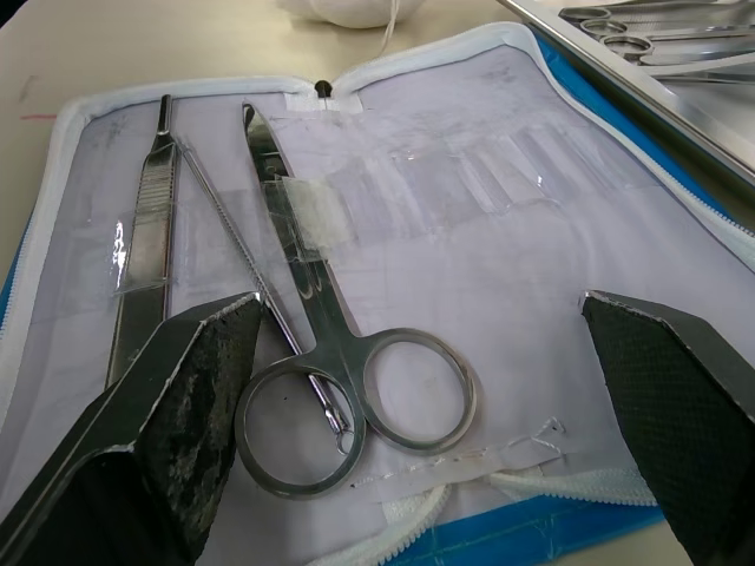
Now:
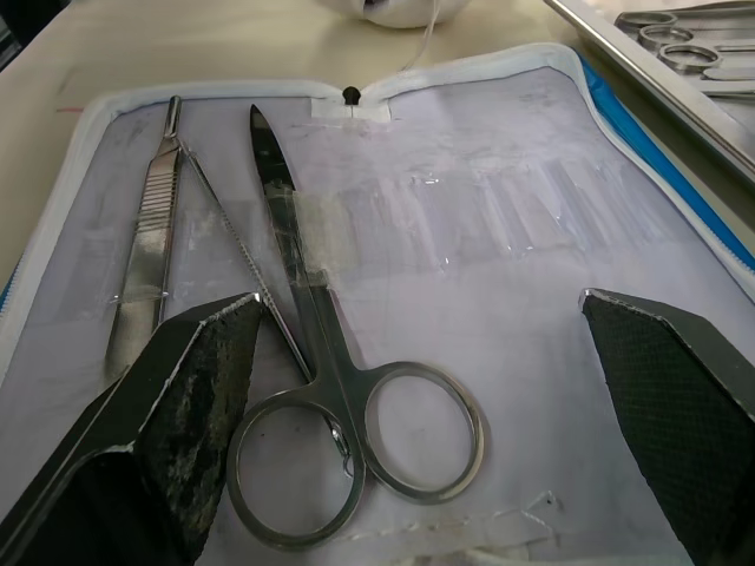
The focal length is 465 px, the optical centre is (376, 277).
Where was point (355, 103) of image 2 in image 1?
[328, 95]
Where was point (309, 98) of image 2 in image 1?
[282, 93]
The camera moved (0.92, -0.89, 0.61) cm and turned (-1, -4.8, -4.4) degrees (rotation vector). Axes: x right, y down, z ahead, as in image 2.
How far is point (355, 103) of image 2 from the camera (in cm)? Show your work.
In image 1: (328, 95)
Lens distortion: small
Without the rotation = (328, 95) rotated by (1, 4.8, 4.4) degrees = (381, 85)
Parallax in x = 381 - 355 = 26 px
Pixels from centre = 381 - 376 = 5 px
Depth = (focal length · move right - pixels from centre · move ahead) / parallax = (465 · 0.92 - 5 · 0.61) / 26 = (427.8 - 3.05) / 26 = 424.75 / 26 = 16.3 cm
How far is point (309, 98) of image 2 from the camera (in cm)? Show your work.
In image 1: (282, 93)
Lens distortion: small
Without the rotation = (282, 93) rotated by (1, 4.8, 4.4) degrees = (336, 81)
Parallax in x = 336 - 309 = 27 px
Pixels from centre = 336 - 376 = -40 px
Depth = (focal length · move right - pixels from centre · move ahead) / parallax = (465 · 0.92 - (-40) · 0.61) / 27 = (427.8 - (-24.4)) / 27 = 452.2 / 27 = 16.7 cm
